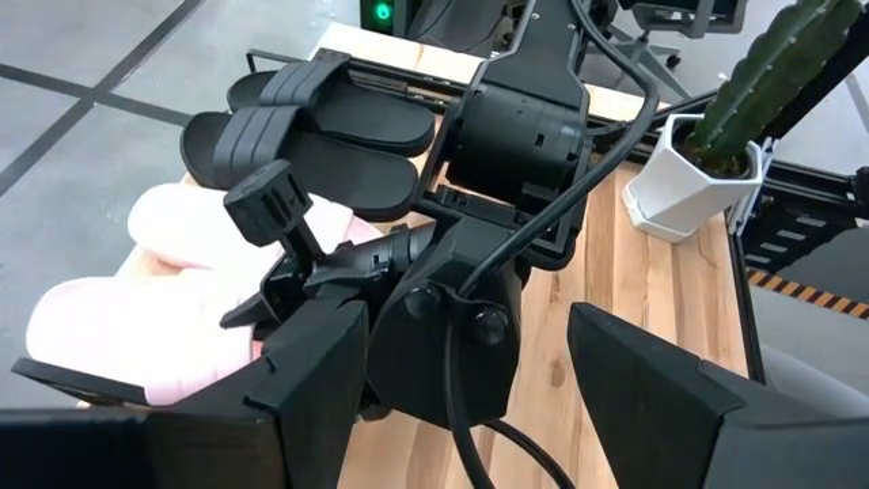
What's the sideways correction so the jaws line up with the black slide @ (360,177)?
9 cm to the left
How far does the hand have to reach forward to get level with the black slide @ (360,177)?
Roughly 36 cm
